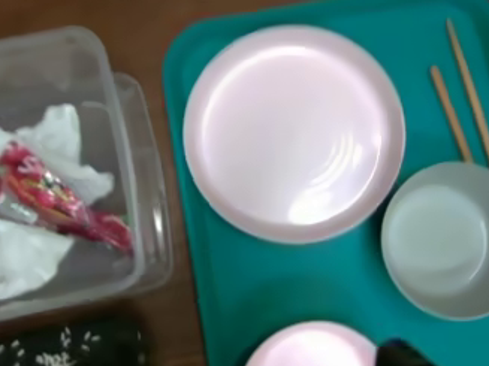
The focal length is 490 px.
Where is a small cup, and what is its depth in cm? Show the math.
Pixel: (458, 235)
Edge pixels: (459, 163), (459, 318)
Size in pixels = 318 - 163 = 155 px
True size ≈ 12.2 cm
Depth = focal length × true size / size in pixels = 490 × 12.2 / 155 = 38.6 cm
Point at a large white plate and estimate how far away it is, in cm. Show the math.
Pixel: (295, 138)
Edge pixels: (184, 134), (404, 134)
Size in pixels = 404 - 184 = 220 px
True size ≈ 18.8 cm
Depth = focal length × true size / size in pixels = 490 × 18.8 / 220 = 41.9 cm
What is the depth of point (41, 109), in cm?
42.4
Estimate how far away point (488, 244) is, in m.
0.411
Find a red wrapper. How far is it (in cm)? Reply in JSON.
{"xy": [29, 193], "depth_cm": 37.0}
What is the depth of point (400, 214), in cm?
41.3
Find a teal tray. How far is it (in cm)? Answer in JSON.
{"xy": [272, 284], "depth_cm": 41.4}
